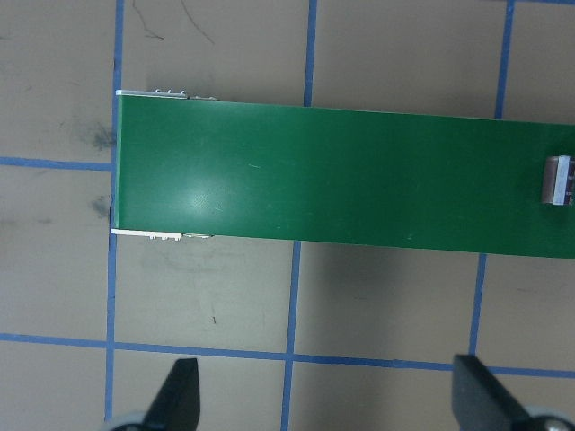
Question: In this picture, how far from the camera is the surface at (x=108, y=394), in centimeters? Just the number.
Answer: 56.3

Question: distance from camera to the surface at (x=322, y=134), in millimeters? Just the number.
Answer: 460

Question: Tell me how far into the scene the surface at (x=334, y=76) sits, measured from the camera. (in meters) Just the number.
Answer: 0.523

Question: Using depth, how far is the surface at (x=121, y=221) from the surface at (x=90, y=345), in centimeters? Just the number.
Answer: 20.4

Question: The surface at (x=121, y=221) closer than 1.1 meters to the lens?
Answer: Yes.

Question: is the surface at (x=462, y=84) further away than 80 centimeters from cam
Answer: No.

